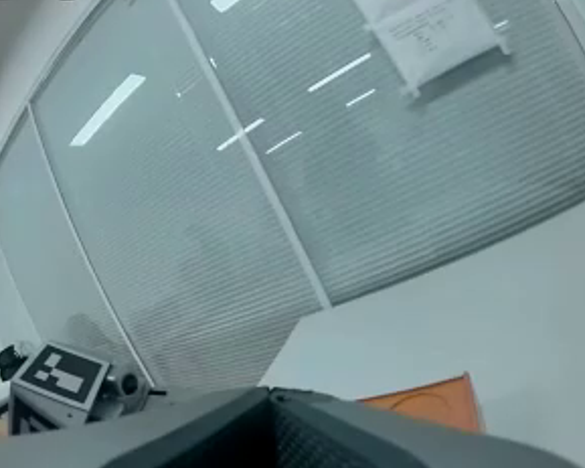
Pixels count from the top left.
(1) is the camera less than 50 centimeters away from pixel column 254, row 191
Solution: No.
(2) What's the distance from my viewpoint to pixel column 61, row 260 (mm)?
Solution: 1486 millimeters or so.
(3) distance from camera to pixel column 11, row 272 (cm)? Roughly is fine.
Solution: Pixel column 11, row 272 sits about 178 centimeters away.
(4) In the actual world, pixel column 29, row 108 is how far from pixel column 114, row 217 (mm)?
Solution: ~951 millimeters
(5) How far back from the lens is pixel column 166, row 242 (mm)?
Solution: Its depth is about 1203 millimeters.
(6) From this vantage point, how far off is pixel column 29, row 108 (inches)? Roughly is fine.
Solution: 52 inches, roughly.
